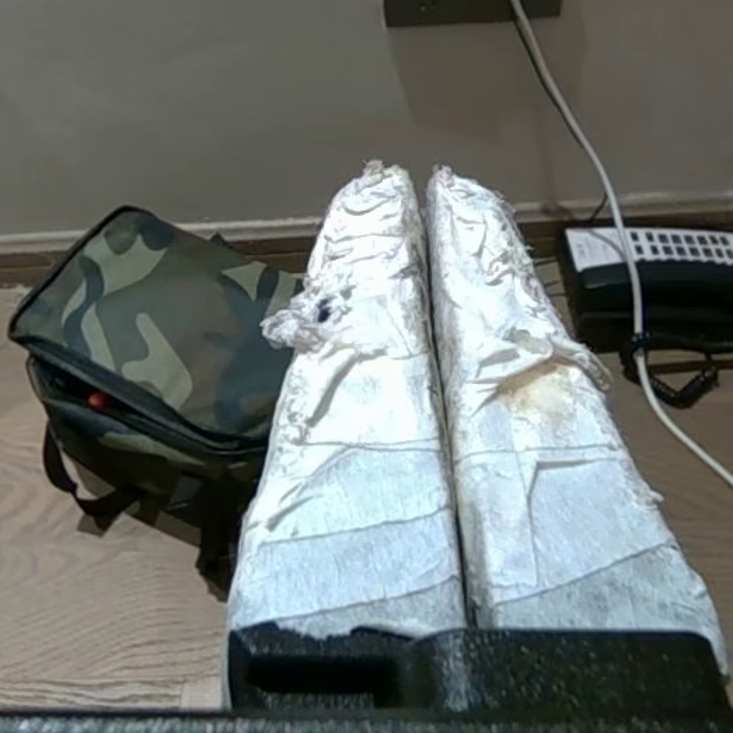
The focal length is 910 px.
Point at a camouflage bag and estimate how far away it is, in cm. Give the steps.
Location: (149, 335)
Edges: (96, 521), (184, 230)
Size in pixels = sqrt((184 - 96)**2 + (521 - 230)**2) = 304 px
Physical size ~ 29.9 cm
Depth = focal length * physical size / size in pixels = 910 * 29.9 / 304 = 89.5 cm
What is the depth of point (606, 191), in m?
1.056
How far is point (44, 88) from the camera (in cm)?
96.7
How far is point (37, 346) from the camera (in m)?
0.838
